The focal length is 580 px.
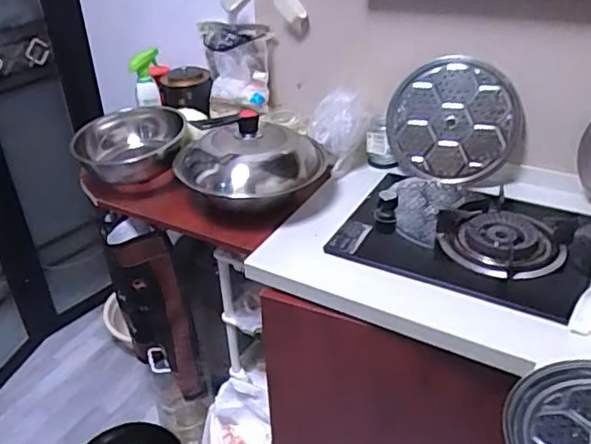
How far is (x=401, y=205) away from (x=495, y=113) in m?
0.262

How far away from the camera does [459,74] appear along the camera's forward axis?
1.219 metres

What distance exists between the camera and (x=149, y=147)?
130.6 cm

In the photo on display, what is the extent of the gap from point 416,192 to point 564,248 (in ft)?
1.085

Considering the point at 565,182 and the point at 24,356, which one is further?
the point at 24,356

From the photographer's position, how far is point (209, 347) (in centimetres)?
148.0

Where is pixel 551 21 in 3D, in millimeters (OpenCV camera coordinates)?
(459, -364, 1103)

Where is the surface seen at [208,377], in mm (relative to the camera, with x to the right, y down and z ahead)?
(-228, 401, 1483)

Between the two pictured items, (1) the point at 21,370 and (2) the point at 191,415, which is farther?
(1) the point at 21,370

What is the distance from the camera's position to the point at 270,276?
1051 mm

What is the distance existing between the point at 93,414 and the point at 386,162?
43.37 inches

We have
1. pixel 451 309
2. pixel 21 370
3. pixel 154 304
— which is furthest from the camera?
pixel 21 370

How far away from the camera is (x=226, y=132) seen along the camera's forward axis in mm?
1152

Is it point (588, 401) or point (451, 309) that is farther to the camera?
point (451, 309)

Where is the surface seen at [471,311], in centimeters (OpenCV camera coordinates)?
(27.1, 14.0, 93.8)

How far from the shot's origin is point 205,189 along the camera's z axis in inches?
43.05

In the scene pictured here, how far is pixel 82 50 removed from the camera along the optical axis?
1484 millimetres

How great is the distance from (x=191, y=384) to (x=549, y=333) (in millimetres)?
859

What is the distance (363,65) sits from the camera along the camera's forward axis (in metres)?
1.356

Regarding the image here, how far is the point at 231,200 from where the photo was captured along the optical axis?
3.645 ft

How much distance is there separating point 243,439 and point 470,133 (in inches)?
33.19

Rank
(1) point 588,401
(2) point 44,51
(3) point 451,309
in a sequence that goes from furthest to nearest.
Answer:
(2) point 44,51 → (3) point 451,309 → (1) point 588,401

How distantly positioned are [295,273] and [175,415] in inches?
28.47
